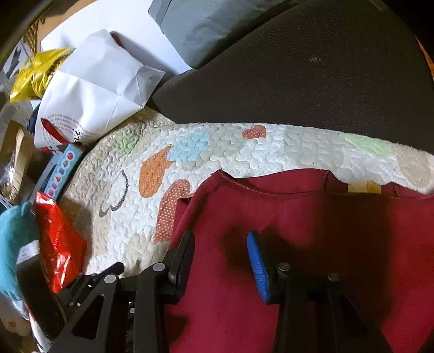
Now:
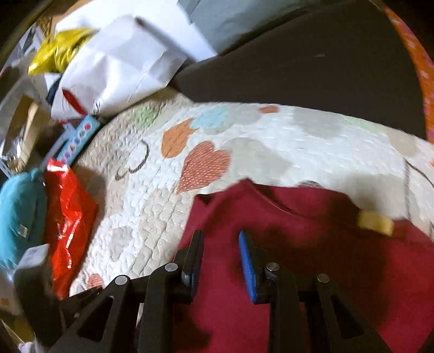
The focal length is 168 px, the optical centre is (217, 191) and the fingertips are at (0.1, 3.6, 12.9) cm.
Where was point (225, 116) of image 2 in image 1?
[204, 145]
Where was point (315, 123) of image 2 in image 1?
[309, 150]
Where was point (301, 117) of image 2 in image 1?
[292, 143]
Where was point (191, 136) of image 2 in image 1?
[167, 172]
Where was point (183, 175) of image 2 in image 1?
[159, 221]
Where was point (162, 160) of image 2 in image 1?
[139, 200]
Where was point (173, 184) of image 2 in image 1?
[150, 231]
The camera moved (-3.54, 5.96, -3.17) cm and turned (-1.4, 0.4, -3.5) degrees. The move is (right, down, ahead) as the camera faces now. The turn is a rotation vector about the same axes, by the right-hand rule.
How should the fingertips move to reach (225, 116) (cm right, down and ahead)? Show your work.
Same point in image 1: (204, 145)
Lens distortion: too large to triangulate
Estimated depth ≈ 31.0 cm
Right of the camera ≈ 1.5 cm
Down from the camera ≈ -14.8 cm
From the fingertips = (right, down, depth) - fingertips = (1.5, -14.8, 31.0) - (0.1, 3.6, 12.9) = (1.4, -18.4, 18.1) cm
If I closed now, would that point be between the fingertips? no
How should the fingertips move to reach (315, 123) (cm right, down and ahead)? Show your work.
Same point in image 1: (309, 150)
Lens distortion: too large to triangulate
Estimated depth ≈ 22.1 cm
Right of the camera ≈ 15.7 cm
Down from the camera ≈ -10.9 cm
From the fingertips = (right, down, depth) - fingertips = (15.7, -10.9, 22.1) - (0.1, 3.6, 12.9) = (15.6, -14.5, 9.2) cm
If I closed now, would that point be between the fingertips? no
